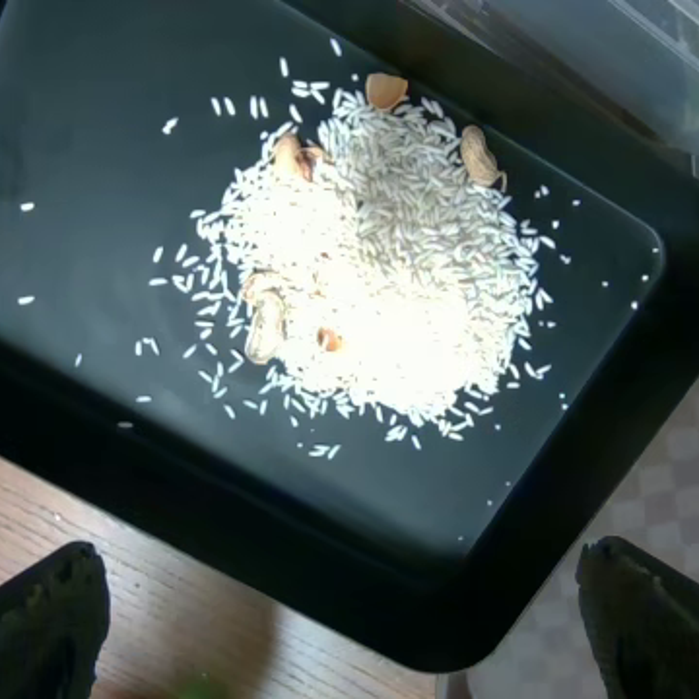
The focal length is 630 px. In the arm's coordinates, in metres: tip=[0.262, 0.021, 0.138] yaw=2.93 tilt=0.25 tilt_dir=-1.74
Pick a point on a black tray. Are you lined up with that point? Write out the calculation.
Black tray: at (387, 536)
Where the gripper would land: (340, 363)
Offset right in the picture ≈ 0.020 m
Offset up in the picture ≈ -0.072 m
Picture right, in the arm's axes = (cos(yaw), sin(yaw)) = (cos(2.93), sin(2.93)) = (-0.978, 0.210)
Picture up, in the arm's axes = (-sin(yaw), cos(yaw)) = (-0.210, -0.978)
Move = offset right · picture right + offset up · picture up = 0.020 · (-0.978, 0.210) + (-0.072) · (-0.210, -0.978) = (-0.004, 0.075) m
New position = tip + move = (0.262, 0.021) + (-0.004, 0.075) = (0.258, 0.096) m
Length of the move = √((-0.004)² + 0.075²) = 0.075 m
Lined up (within 0.02 m)? 0.075 ≥ 0.02, so no
